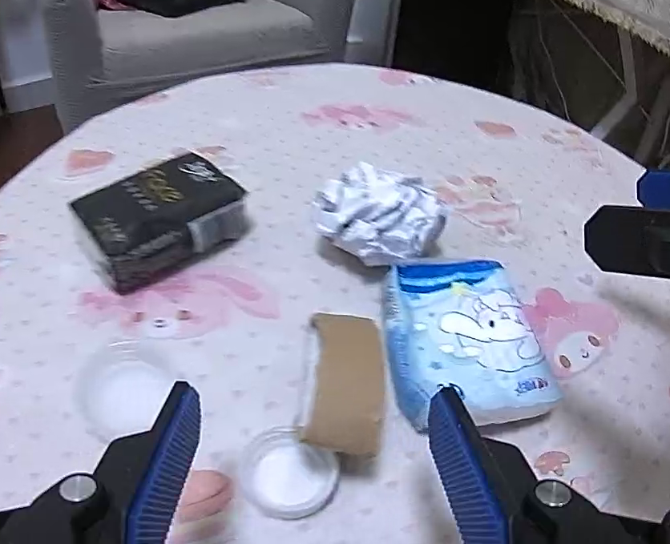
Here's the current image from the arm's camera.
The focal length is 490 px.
Camera distance of the spot at pixel (192, 364)?
Answer: ~178 millimeters
How far apart are the spot at pixel (254, 216) and the spot at pixel (316, 533) in real space, point to point?
Answer: ~156 millimeters
How far from the camera would you say the spot at pixel (295, 304) is?
Answer: ~204 millimeters
With the spot at pixel (316, 533) as zero, what's the depth of the spot at pixel (354, 126)?
Answer: ~180 millimeters
how much further is the spot at pixel (336, 143) than the spot at pixel (254, 216) from the cam
Answer: ~58 millimeters
From where this photo was taken, how far away is the spot at pixel (603, 304)?
Answer: ~221 millimeters
